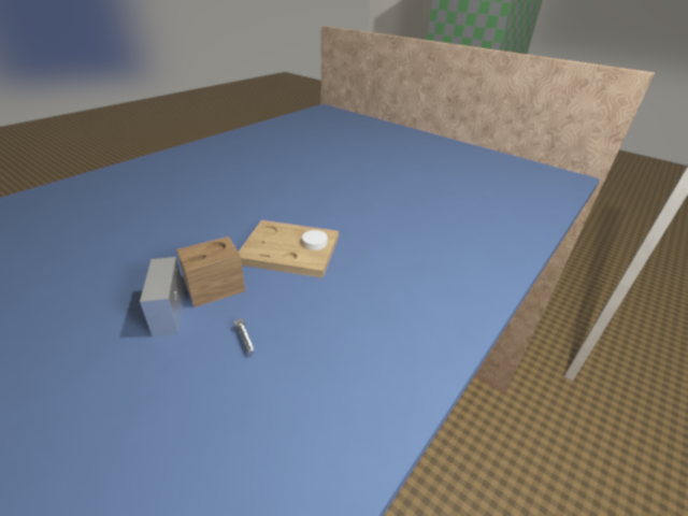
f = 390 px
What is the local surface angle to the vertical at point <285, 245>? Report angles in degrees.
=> 90
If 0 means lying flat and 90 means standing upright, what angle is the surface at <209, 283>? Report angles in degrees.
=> 90
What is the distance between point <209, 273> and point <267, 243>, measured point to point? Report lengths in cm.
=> 16
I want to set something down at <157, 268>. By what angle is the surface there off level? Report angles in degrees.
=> 0
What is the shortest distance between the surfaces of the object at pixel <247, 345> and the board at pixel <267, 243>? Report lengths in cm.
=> 13
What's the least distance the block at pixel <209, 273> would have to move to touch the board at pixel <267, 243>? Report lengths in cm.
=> 2
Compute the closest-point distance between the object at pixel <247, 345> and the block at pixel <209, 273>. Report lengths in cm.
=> 7
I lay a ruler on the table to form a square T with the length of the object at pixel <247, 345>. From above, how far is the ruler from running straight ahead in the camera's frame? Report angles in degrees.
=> 63
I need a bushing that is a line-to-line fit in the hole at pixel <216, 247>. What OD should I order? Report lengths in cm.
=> 3
